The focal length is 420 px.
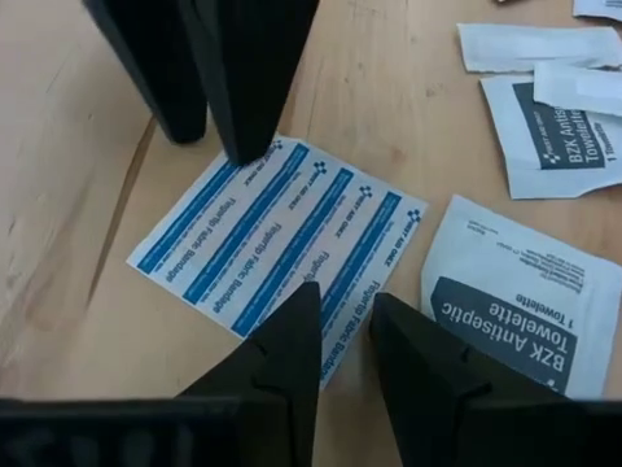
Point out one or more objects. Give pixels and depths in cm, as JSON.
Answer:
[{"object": "packet", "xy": [528, 305], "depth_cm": 11.3}, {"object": "blue-striped strip", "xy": [279, 234], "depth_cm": 12.5}]

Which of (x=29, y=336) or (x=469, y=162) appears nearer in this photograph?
(x=29, y=336)

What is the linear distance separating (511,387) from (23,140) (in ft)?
0.514

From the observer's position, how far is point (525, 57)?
0.159 metres

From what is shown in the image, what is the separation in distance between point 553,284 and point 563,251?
0.041ft

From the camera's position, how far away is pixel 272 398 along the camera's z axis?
52mm

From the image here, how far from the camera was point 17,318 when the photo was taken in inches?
4.49

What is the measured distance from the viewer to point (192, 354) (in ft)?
0.363

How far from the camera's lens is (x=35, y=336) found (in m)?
0.112

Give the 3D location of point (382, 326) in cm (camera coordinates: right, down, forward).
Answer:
(1.6, 2.1, 9.5)

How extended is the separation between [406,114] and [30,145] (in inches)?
4.99

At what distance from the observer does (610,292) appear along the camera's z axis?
0.385 ft

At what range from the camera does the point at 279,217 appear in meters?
0.128

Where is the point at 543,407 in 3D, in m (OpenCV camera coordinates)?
(0.023, 0.018, 0.042)

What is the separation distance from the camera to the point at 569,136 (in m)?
0.141

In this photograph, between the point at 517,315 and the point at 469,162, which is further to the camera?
the point at 469,162

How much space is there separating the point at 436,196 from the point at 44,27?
157 mm
